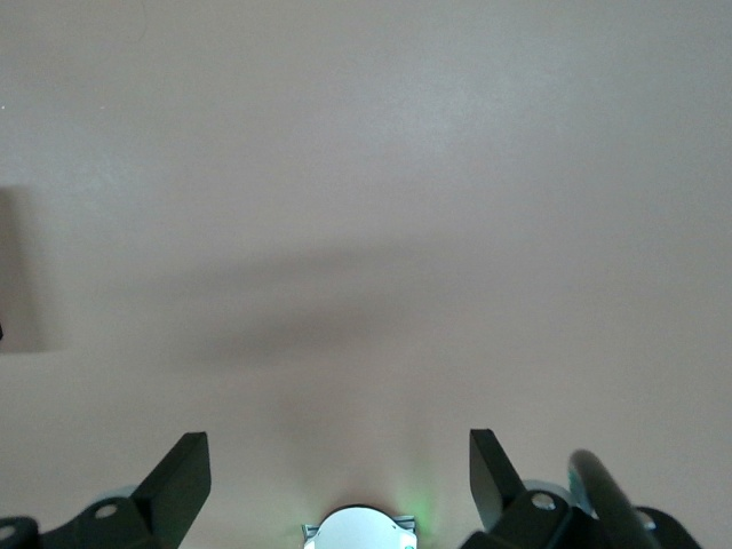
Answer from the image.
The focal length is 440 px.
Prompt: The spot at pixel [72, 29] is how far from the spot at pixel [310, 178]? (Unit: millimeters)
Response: Approximately 364 millimeters

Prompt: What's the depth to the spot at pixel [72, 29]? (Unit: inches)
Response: Approximately 22.7 inches

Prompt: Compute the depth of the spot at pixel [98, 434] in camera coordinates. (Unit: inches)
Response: Approximately 28.4 inches

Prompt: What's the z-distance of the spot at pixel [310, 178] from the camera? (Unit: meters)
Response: Approximately 0.606 meters

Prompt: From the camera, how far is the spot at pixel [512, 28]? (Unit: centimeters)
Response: Approximately 54.9 centimeters

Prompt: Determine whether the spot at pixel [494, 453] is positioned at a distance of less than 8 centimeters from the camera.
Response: No

